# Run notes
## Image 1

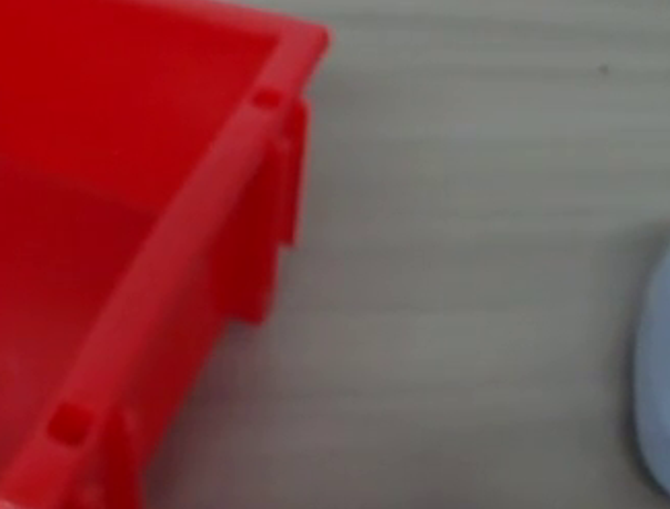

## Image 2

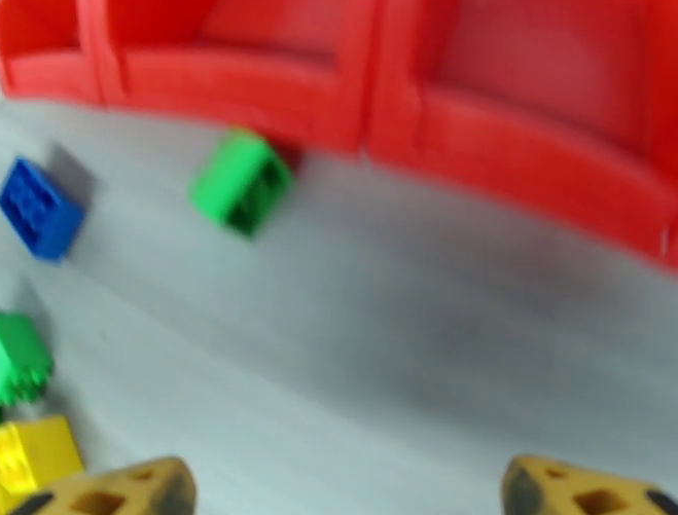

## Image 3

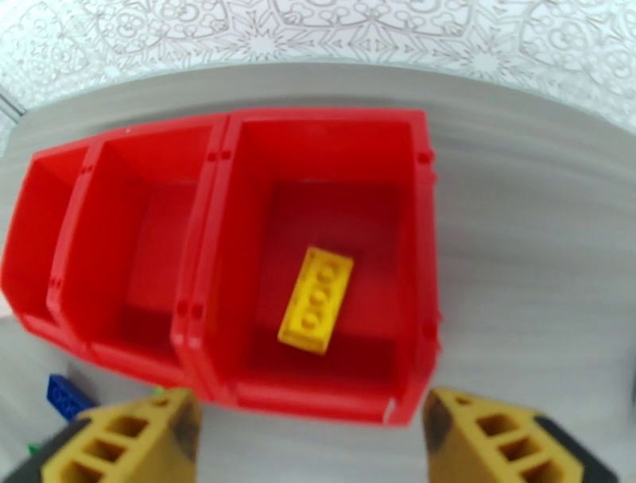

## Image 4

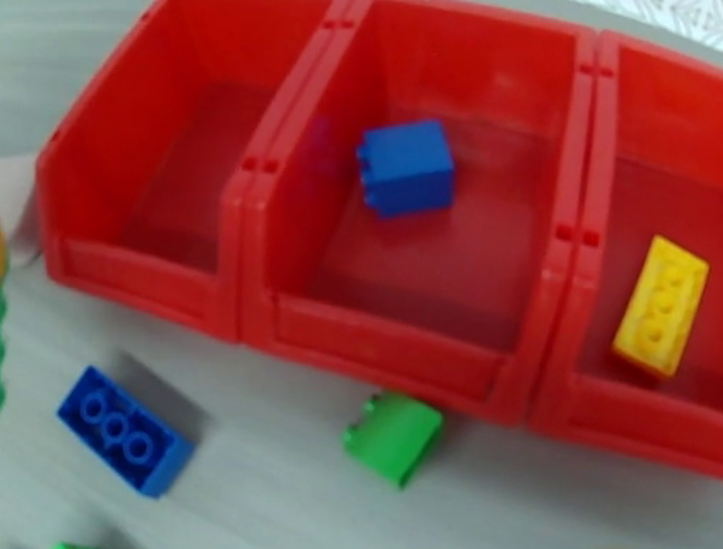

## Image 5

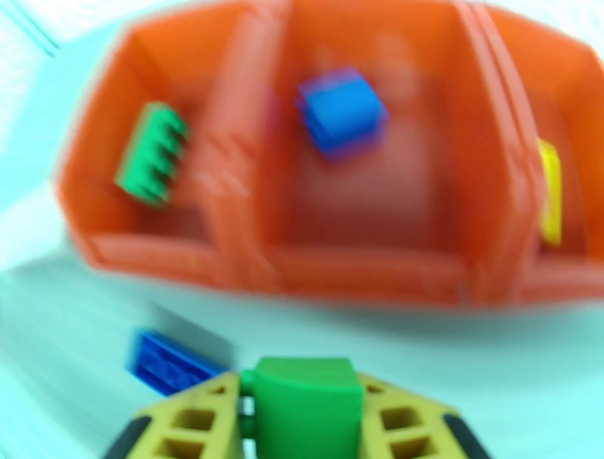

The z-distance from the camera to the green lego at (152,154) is 18.7 cm.
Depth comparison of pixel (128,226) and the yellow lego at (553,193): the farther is pixel (128,226).
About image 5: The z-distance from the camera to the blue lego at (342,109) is 16.8 cm.
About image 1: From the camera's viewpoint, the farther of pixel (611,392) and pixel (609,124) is pixel (609,124).
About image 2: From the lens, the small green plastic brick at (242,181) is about 14.0 cm away.
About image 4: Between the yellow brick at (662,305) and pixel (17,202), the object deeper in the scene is pixel (17,202).
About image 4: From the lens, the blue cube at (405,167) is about 27.2 cm away.
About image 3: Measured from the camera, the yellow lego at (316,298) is 21.2 cm away.
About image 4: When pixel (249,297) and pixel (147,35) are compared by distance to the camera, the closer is pixel (249,297).
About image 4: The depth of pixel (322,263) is 28.9 cm.
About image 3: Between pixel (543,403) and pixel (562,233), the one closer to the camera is pixel (543,403).
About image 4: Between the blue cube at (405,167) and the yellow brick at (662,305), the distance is 13.7 cm.
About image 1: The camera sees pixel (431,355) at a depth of 24.3 cm.
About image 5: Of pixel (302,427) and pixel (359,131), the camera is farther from pixel (359,131).
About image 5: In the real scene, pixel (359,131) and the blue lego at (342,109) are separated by 1.8 cm, point to point.
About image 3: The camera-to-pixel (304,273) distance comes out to 21.8 cm.
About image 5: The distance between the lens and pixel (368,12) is 15.5 cm.
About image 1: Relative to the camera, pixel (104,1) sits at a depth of 21.3 cm.
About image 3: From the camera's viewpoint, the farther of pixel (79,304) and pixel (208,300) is pixel (79,304).
